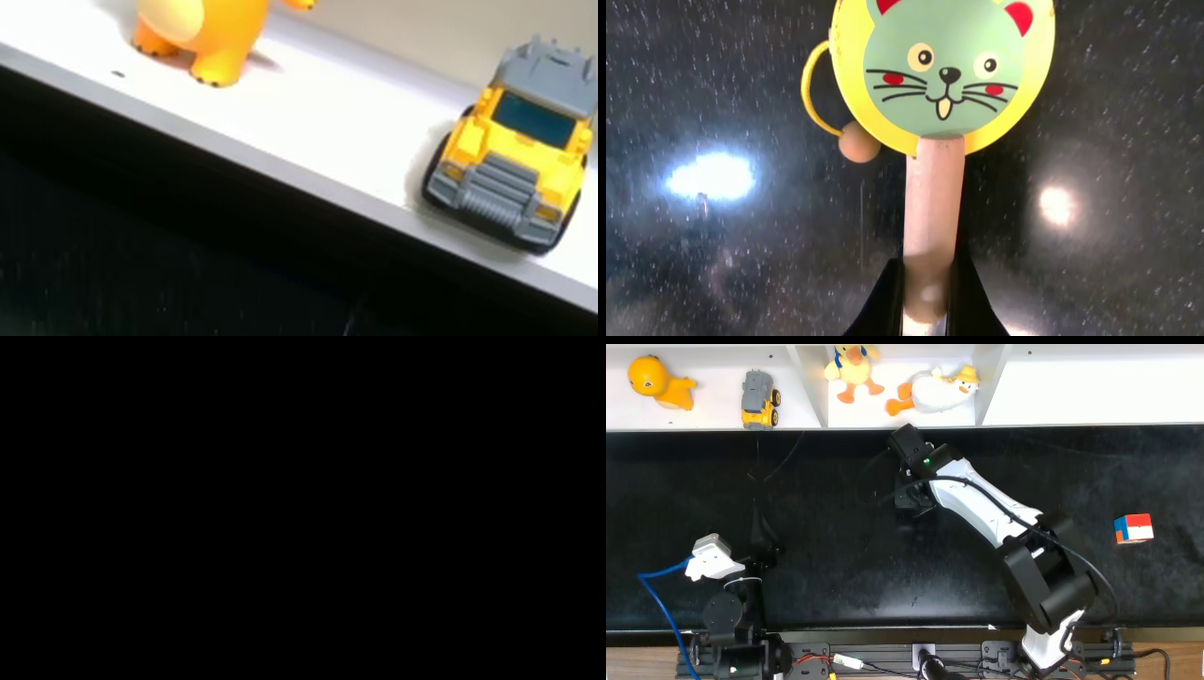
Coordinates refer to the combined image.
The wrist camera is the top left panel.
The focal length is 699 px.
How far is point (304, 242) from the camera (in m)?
0.437
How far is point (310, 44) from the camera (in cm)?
44.5
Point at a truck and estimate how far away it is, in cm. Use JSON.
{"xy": [521, 147], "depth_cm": 27.9}
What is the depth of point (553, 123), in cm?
27.9
